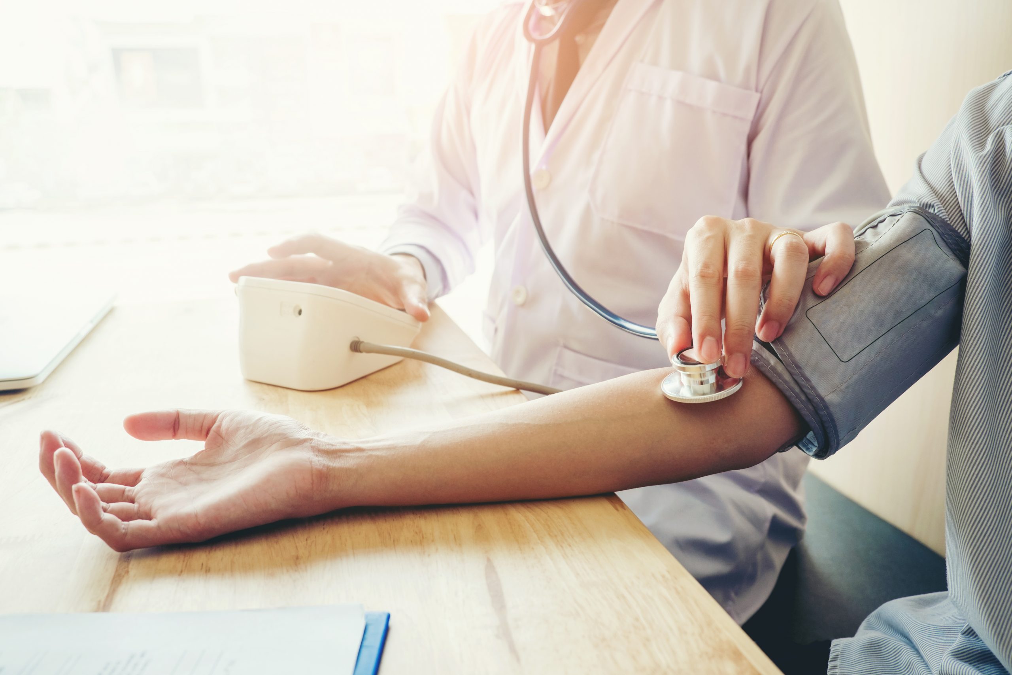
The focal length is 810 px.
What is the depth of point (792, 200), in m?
0.691
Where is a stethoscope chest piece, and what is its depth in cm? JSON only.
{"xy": [697, 380], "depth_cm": 48.0}
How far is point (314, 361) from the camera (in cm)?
64.5
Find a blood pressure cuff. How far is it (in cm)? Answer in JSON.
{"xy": [869, 328], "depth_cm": 48.0}
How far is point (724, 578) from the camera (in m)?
0.665
